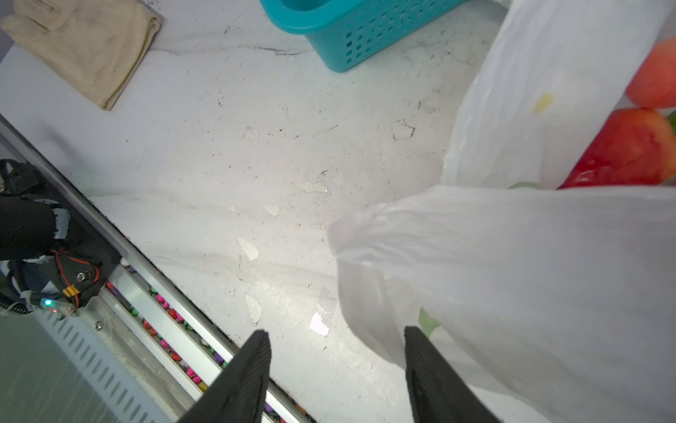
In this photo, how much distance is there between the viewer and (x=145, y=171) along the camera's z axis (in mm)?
285

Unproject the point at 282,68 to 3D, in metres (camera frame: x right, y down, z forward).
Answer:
(-0.058, -0.145, 0.272)

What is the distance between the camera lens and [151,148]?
28.8 cm

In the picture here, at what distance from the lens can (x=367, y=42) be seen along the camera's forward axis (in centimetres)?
21.9

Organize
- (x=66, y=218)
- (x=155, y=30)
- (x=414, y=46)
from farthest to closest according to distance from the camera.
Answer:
(x=155, y=30) → (x=66, y=218) → (x=414, y=46)

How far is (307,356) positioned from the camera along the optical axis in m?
0.23

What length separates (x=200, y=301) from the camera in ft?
0.84

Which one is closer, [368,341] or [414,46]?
[368,341]

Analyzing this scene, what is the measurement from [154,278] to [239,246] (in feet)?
0.35

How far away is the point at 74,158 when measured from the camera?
0.30m

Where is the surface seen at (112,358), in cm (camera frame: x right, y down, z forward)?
(-24.7, 16.0, 26.4)

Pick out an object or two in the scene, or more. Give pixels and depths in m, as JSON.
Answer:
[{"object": "white marble-patterned tabletop", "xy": [220, 146], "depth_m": 0.273}]

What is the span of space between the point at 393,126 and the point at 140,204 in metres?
0.30

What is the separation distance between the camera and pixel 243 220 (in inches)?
10.16

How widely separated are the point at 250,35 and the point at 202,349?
33.6cm

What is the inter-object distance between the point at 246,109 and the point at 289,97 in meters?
0.05

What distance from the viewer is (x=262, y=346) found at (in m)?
0.09

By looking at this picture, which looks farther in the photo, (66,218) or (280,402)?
(66,218)
